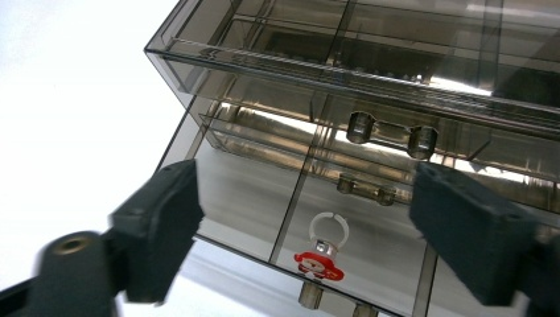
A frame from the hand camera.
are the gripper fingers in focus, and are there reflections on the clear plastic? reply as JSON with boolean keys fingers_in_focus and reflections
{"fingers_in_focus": false, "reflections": true}
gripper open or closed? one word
Open
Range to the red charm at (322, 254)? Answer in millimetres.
From the viewpoint of this photo, the red charm at (322, 254) is 130 millimeters away.
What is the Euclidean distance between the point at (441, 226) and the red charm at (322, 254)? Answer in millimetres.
The distance of the point at (441, 226) from the red charm at (322, 254) is about 63 millimeters.
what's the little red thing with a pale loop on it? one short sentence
It looks like a toy ring with a red cartoon face on it.
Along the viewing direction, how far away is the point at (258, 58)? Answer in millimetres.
The camera sees the point at (258, 58) at a depth of 122 millimeters.
